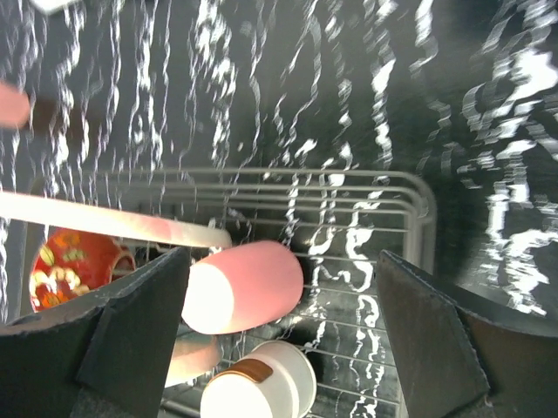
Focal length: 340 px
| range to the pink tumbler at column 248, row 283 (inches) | 10.0 |
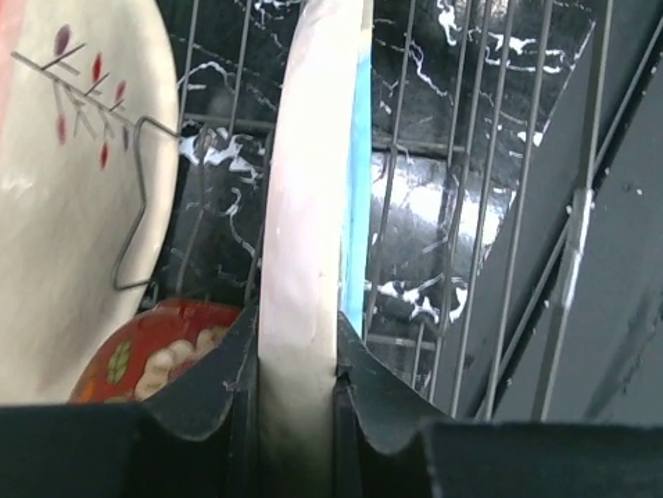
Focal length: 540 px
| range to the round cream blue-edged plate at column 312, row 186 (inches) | 3.9 |
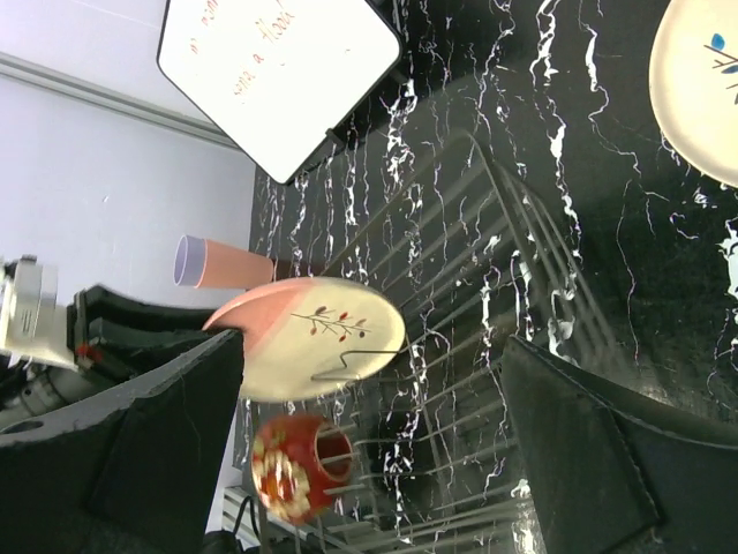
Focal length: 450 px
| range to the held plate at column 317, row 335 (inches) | 17.7 |
